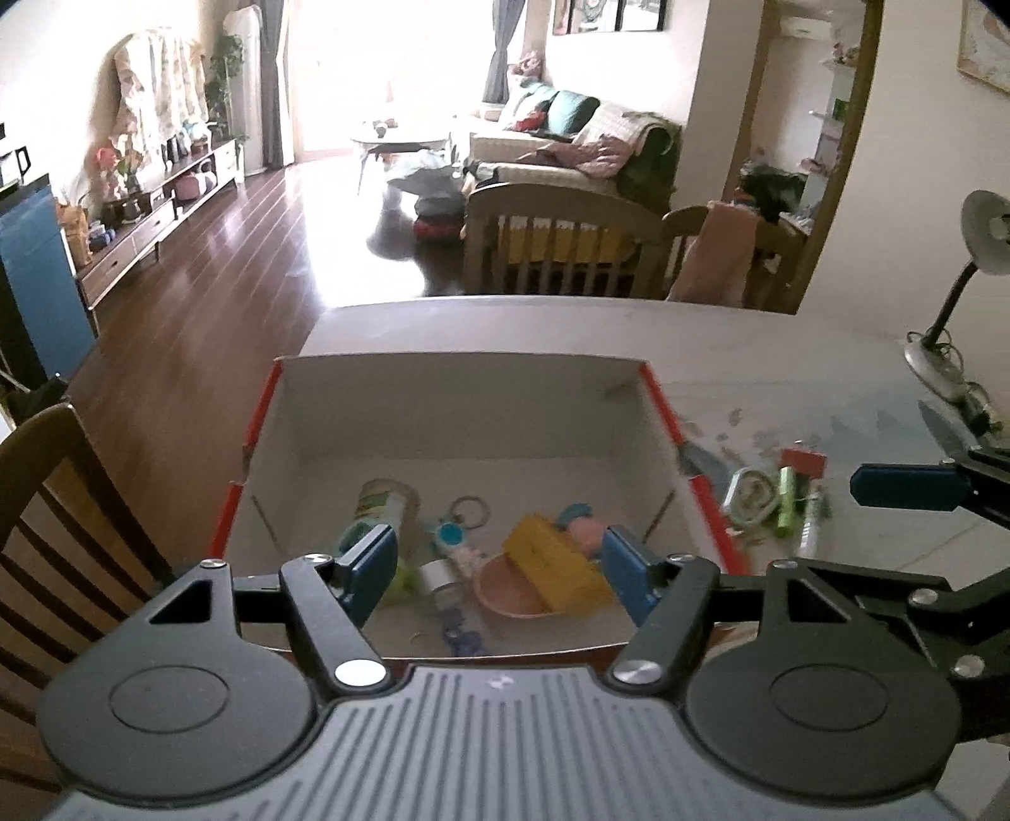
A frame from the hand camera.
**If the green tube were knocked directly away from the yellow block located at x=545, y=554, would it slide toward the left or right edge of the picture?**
right

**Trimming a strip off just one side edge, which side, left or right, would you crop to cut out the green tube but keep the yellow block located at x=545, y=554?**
right

